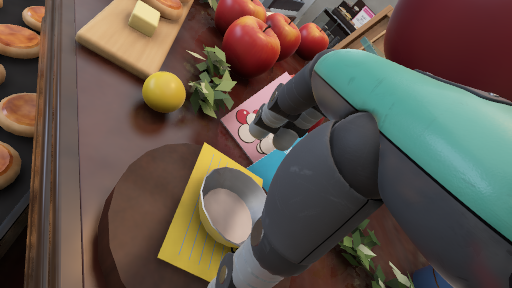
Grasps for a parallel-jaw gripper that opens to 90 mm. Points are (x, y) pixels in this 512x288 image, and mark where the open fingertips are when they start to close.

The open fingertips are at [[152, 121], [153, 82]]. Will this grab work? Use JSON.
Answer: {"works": true}

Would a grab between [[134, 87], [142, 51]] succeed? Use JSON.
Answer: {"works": false, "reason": "finger_hits_object"}

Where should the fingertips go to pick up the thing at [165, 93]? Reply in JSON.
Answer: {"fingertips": [[129, 108], [191, 110]]}

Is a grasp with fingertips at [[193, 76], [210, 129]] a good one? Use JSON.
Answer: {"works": true}

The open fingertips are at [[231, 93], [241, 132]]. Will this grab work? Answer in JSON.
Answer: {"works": false, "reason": "slips"}

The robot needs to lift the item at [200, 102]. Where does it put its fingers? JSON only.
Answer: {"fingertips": [[191, 80], [223, 123]]}

